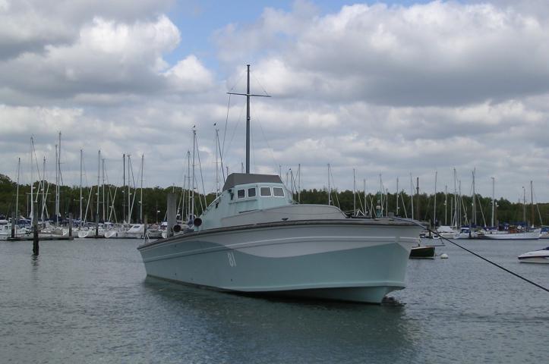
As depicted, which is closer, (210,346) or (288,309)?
(210,346)

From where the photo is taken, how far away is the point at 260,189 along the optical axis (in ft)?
84.8

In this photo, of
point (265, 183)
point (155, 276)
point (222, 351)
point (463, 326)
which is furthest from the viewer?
point (155, 276)

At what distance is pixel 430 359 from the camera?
52.2 feet

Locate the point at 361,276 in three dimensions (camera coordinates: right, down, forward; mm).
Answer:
(2708, 2957, 21422)

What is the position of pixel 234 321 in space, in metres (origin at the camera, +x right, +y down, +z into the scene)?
(-1.20, 4.14, 20.34)

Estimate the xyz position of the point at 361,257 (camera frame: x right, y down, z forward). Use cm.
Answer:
(268, 234, 2122)

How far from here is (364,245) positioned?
2114cm

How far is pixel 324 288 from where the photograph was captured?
21734 millimetres

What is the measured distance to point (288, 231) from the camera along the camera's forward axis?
21828mm

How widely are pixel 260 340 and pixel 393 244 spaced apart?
5763 mm

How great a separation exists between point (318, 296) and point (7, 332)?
9.51 meters

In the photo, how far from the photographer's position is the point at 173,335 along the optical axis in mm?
18672

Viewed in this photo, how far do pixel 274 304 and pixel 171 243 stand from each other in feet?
26.1

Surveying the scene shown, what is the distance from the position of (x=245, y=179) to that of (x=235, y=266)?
167 inches

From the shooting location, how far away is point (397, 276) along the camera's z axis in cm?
2162

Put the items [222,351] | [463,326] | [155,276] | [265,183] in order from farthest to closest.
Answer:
[155,276] > [265,183] > [463,326] > [222,351]

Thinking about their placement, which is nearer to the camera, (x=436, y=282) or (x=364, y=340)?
(x=364, y=340)

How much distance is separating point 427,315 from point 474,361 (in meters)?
6.72

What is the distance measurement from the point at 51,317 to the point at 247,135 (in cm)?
1165

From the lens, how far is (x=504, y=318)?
22.7m

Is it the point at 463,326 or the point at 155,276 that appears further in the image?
the point at 155,276

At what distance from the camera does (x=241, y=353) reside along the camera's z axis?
16250mm
